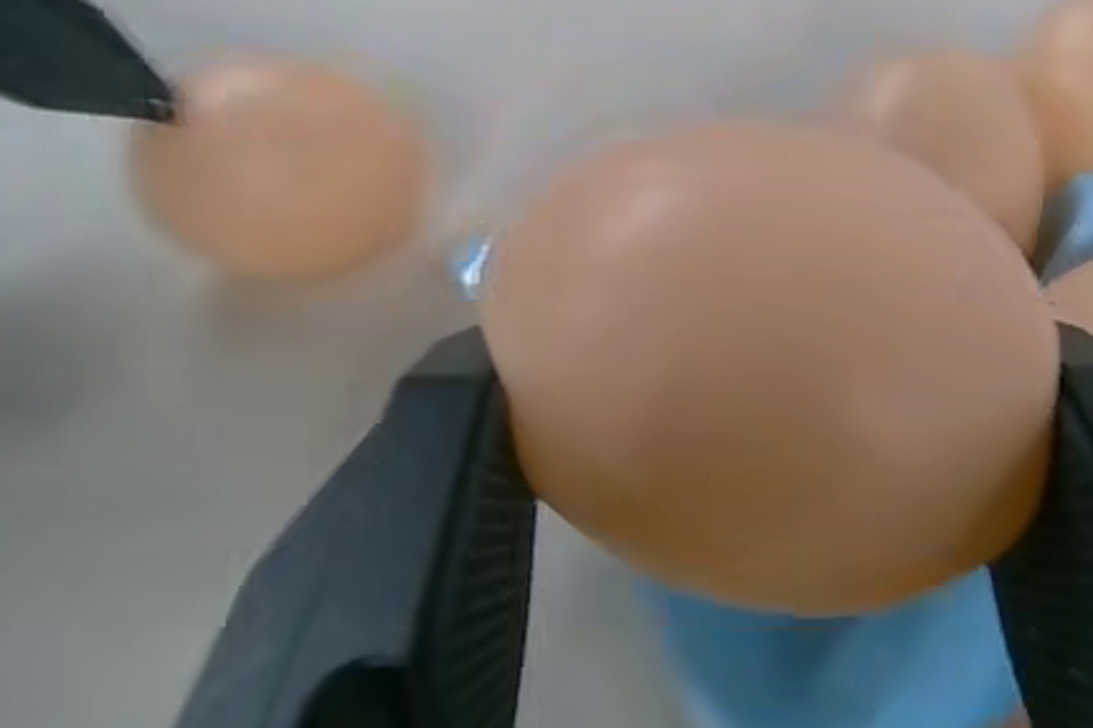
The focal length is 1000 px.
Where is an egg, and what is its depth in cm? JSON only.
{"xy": [772, 348], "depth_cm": 7.1}
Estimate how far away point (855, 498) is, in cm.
7.0
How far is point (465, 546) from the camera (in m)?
0.06
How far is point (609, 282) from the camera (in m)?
0.07
